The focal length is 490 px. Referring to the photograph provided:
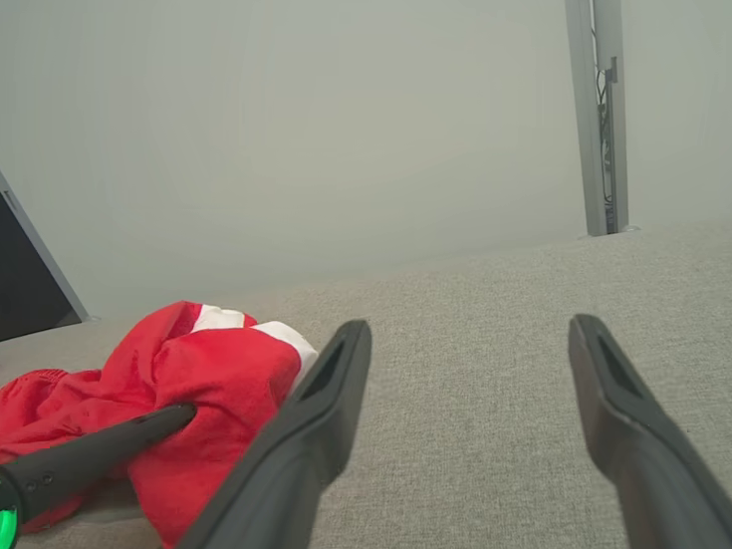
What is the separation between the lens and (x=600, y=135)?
686 millimetres

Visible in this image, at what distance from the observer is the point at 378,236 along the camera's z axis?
831 mm

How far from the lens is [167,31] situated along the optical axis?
76.3cm

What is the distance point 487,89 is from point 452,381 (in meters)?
0.519

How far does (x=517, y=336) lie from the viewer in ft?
1.097

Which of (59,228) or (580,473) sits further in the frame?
(59,228)

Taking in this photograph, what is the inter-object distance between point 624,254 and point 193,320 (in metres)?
0.354

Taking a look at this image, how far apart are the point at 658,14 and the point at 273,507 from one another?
0.758 m

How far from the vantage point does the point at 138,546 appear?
0.921 ft

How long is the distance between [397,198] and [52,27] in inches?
21.47

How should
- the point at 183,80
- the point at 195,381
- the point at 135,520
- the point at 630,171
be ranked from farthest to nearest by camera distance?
the point at 183,80
the point at 630,171
the point at 135,520
the point at 195,381

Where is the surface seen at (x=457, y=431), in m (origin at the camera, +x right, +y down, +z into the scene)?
(0.051, 0.089, 0.272)

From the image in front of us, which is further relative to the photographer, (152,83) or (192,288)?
(192,288)

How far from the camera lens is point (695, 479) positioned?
0.060 m

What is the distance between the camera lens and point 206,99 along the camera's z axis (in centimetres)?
79.4

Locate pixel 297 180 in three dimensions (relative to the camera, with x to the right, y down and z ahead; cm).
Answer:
(-10.4, -14.7, 82.0)

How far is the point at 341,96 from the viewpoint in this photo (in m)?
0.745

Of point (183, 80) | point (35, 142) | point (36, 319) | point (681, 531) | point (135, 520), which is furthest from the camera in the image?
point (36, 319)

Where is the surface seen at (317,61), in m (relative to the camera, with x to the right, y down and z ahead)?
(-0.066, -0.301, 0.732)

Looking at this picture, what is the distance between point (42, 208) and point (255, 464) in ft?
3.378

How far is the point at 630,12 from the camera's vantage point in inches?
23.81

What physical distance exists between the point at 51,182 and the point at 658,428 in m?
1.032

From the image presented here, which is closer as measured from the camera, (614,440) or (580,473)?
(614,440)
